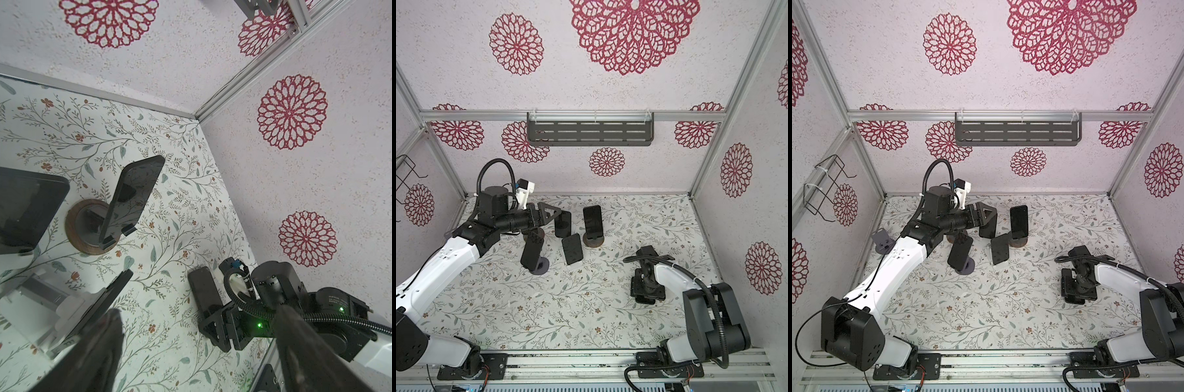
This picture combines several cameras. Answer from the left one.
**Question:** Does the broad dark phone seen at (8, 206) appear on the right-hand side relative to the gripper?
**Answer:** nope

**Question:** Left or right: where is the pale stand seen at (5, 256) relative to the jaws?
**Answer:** left

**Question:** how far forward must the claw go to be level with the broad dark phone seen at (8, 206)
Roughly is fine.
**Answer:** around 5in

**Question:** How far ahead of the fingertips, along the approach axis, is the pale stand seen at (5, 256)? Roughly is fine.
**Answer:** around 6in

